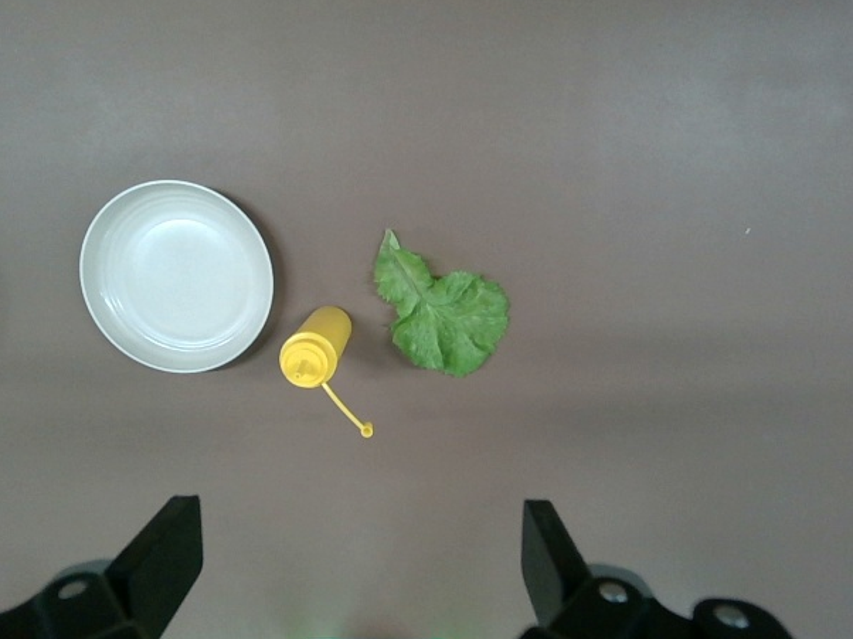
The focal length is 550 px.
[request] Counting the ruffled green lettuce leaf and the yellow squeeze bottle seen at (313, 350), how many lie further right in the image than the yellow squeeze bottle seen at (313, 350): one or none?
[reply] one
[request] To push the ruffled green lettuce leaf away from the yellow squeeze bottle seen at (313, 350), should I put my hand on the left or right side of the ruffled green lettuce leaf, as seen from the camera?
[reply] left
